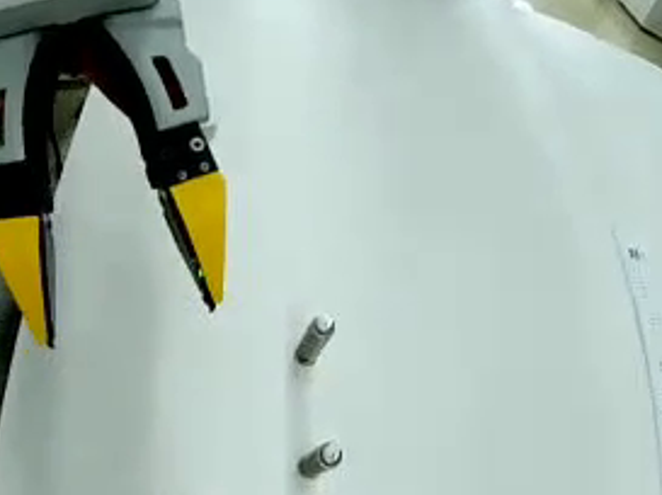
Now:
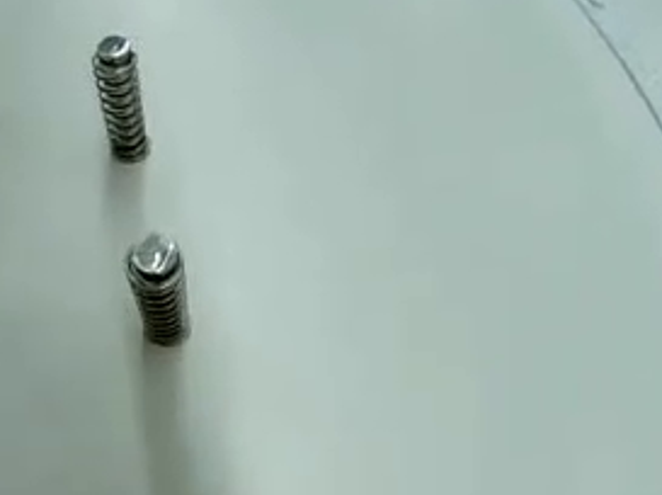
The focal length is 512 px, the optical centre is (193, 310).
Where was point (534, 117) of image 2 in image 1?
[551, 363]
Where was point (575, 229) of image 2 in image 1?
[551, 445]
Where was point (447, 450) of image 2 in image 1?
out of view
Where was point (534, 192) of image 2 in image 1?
[532, 419]
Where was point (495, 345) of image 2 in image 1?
out of view
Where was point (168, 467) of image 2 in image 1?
out of view
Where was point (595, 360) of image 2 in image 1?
out of view
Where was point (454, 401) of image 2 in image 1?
out of view
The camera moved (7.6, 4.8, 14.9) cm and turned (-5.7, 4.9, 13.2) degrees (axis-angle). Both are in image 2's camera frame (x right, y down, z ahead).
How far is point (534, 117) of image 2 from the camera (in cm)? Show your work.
In image 1: (551, 363)
Lens distortion: too large to triangulate
Estimated depth ≈ 22.0 cm
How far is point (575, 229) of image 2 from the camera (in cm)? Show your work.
In image 1: (551, 445)
Lens distortion: too large to triangulate
Estimated depth ≈ 19.8 cm
